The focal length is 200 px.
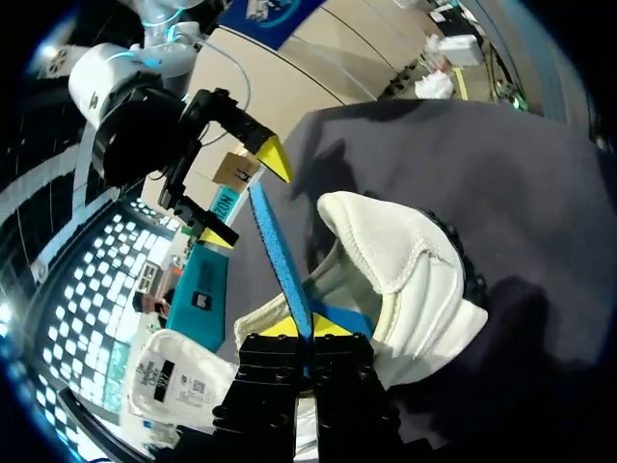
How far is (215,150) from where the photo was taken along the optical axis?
1902 mm

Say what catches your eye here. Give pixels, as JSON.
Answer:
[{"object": "thin blue-and-black foam insole", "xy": [278, 247]}]

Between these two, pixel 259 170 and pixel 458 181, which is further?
pixel 259 170

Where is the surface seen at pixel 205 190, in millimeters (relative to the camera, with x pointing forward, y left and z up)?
(2150, 1189, 540)

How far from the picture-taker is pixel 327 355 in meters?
0.07

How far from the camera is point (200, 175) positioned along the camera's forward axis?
6.629ft

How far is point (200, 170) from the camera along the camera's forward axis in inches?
78.19

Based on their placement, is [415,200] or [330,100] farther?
[330,100]

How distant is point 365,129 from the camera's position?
330 millimetres

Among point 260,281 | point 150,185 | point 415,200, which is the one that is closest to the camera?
point 415,200

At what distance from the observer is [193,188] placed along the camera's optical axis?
2.09 m

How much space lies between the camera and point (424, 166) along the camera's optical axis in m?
0.19

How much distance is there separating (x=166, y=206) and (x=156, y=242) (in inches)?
276.32

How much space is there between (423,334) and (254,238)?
52.9 cm

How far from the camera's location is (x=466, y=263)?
4.82 inches

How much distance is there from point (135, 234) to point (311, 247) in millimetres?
7180

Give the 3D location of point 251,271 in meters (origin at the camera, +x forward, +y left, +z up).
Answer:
(0.472, 0.134, -0.084)

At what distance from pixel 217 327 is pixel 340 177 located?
0.45 m
